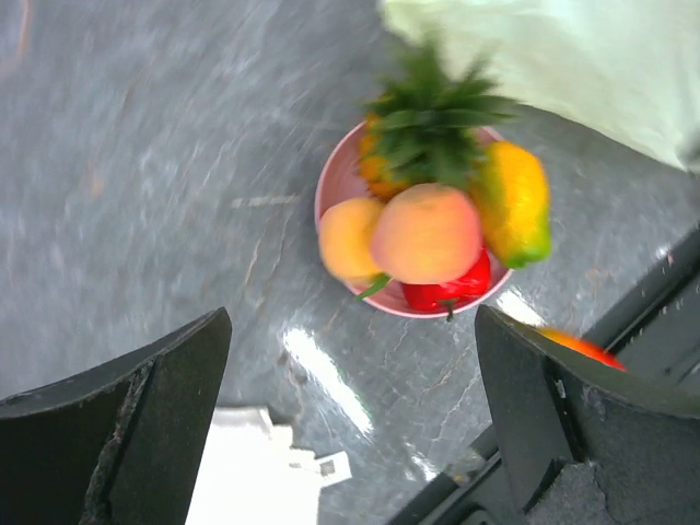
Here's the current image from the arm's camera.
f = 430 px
The lateral correction needed for the pineapple is to the right.
Measured against the claw, the yellow fruit at 427,243 lies right.
The pink plate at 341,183 is located 28 centimeters from the end effector's fingertips.
